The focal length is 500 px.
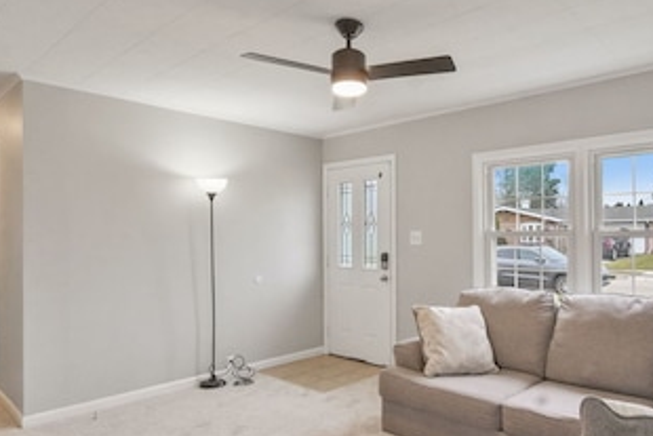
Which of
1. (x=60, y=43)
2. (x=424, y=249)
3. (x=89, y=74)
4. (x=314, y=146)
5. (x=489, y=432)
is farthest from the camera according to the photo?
(x=314, y=146)

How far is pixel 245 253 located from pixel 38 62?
7.54 feet

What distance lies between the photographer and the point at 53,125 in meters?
4.03

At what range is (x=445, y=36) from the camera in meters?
2.88

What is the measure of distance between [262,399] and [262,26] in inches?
112

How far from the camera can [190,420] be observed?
3751mm

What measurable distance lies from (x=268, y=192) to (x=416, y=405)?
2913mm

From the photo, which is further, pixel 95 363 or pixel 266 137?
pixel 266 137

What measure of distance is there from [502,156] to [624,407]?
10.6 feet

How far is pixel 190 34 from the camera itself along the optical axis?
119 inches

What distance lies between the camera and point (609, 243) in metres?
3.45

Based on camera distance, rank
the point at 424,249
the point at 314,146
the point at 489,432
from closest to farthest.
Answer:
the point at 489,432 → the point at 424,249 → the point at 314,146

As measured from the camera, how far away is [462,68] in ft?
11.1

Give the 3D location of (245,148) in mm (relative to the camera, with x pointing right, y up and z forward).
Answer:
(-742, 675, 5147)

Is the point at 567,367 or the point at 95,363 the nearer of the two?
the point at 567,367

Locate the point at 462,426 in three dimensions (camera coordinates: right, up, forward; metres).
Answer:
(0.82, -1.23, 2.82)

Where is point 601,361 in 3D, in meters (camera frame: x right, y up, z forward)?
(1.66, -0.86, 2.76)

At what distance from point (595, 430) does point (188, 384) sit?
4.04 m

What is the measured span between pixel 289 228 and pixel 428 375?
8.94ft

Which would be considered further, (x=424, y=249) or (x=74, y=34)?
(x=424, y=249)

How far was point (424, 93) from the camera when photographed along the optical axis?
158 inches

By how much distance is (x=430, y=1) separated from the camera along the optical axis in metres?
2.46

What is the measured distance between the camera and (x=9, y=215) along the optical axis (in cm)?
414
